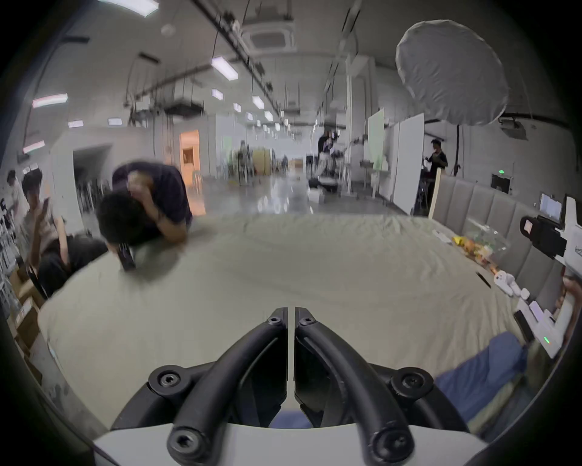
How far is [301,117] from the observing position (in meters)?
6.275

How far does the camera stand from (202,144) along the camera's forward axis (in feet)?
19.302

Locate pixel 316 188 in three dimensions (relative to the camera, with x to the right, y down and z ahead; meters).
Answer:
(0.583, -1.068, 3.964)

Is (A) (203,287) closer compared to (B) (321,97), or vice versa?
(A) (203,287)

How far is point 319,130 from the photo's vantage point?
6.335 m

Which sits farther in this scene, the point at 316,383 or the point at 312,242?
the point at 312,242

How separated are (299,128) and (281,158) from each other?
1574mm

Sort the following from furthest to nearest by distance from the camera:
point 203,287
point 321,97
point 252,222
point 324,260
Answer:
point 321,97, point 252,222, point 324,260, point 203,287

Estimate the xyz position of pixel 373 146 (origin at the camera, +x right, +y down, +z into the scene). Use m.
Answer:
(2.063, -2.192, 3.682)

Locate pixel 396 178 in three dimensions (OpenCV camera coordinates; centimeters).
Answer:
(218.6, -113.7, 305.8)

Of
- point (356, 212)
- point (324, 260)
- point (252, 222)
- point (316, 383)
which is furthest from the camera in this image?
point (356, 212)

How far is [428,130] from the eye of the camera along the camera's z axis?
5.393m

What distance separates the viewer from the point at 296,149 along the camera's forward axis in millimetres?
6638

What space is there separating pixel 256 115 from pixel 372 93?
4685mm

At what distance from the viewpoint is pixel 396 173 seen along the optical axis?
3.046 m

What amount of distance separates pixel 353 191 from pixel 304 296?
4427mm

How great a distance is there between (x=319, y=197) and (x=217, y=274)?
293.6 cm

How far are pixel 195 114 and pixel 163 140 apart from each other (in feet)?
5.524

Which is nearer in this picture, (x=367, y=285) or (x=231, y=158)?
(x=367, y=285)

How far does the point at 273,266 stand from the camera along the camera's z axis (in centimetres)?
53.2

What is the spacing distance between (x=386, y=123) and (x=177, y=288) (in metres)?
4.795

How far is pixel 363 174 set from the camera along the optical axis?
489.0 cm

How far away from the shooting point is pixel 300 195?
151.80 inches
